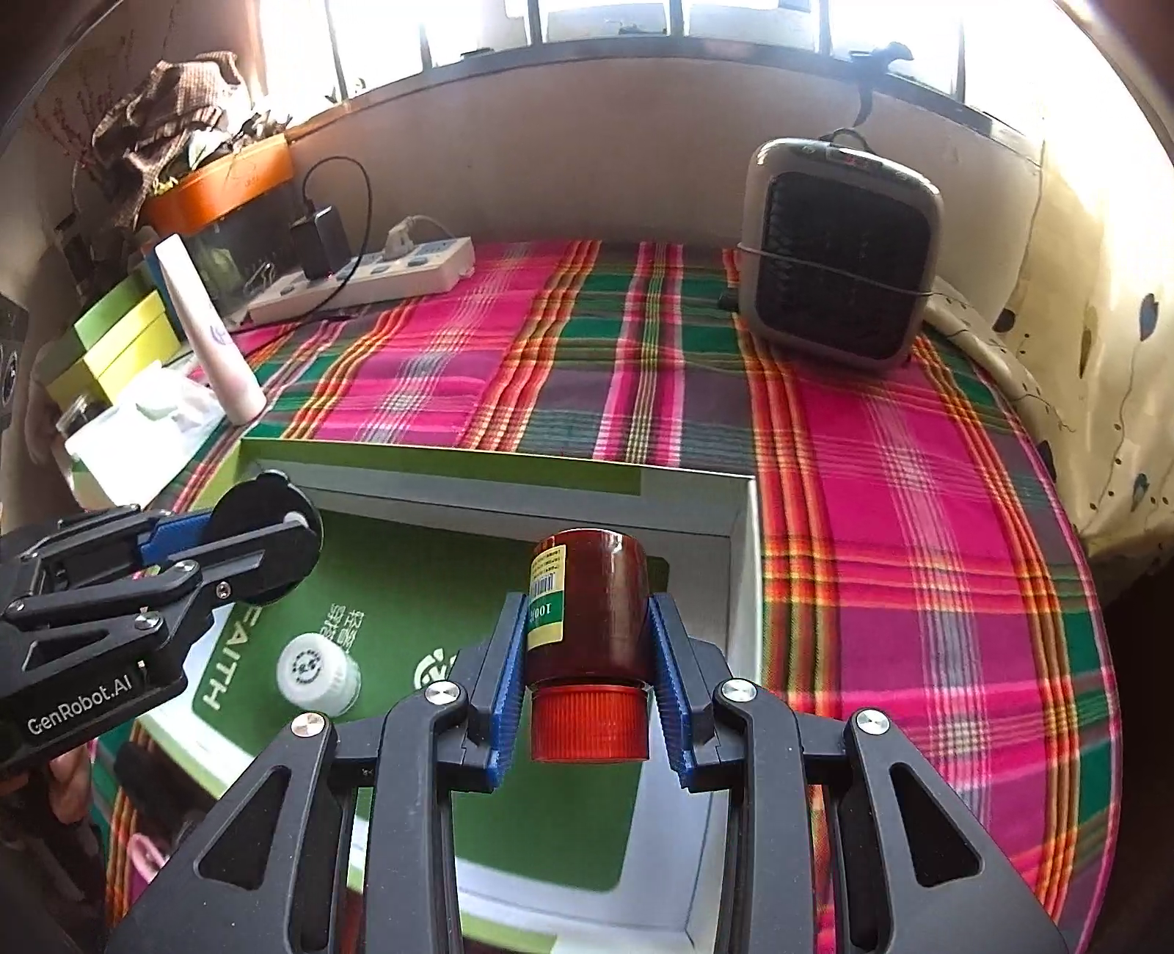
If x runs from the photo's left edge rightward, is the red-capped bottle near (588, 647)'s x minus the white cap near (315, 671)'s x positive?
1. yes
2. no
1
From the camera's view, the space between the white cap near (315, 671) and the orange cap near (577, 723) lies on which side of the orange cap near (577, 723), right or left?
1. right
2. left
2
